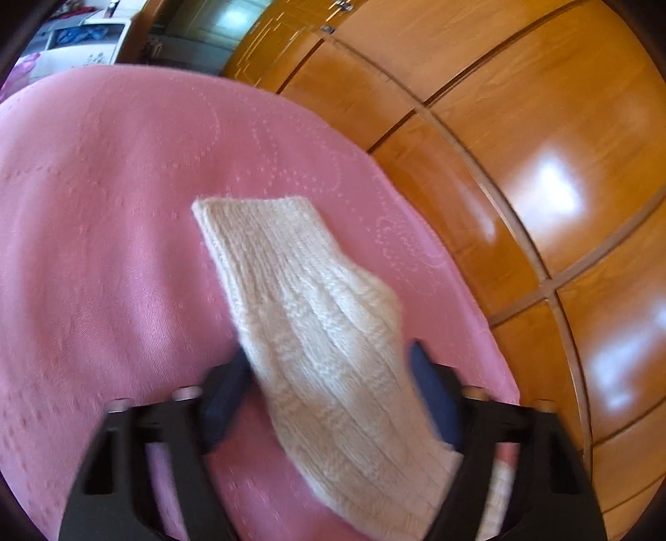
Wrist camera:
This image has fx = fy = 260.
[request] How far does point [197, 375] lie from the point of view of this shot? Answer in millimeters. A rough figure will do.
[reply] Approximately 78 millimeters.
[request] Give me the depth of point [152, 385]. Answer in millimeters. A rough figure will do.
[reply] About 65 millimeters.
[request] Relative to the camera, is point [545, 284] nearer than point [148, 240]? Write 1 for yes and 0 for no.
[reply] 0
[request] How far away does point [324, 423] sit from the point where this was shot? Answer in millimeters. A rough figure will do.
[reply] It's roughly 99 millimeters from the lens.
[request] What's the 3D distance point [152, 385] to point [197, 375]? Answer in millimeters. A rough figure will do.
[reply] Best guess: 18 millimeters.
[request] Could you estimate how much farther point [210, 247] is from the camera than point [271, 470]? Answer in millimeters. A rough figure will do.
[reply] Roughly 31 millimeters.
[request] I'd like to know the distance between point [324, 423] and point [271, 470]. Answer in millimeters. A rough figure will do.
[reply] My estimate is 32 millimeters.
